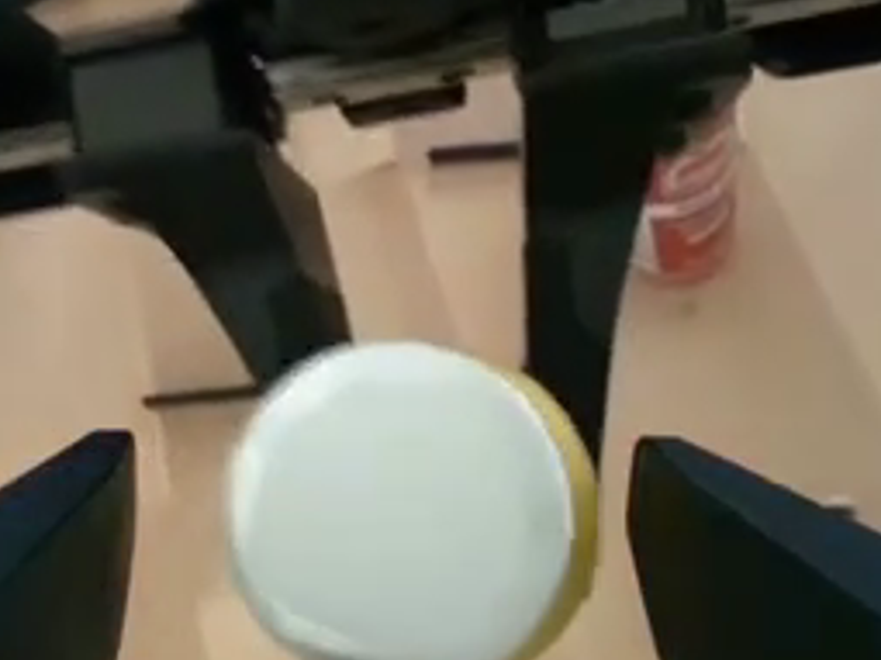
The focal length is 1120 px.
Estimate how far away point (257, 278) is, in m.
0.164
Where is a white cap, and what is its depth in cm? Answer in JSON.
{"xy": [409, 482], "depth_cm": 8.4}
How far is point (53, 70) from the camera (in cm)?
18.1
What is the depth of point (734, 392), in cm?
43.1
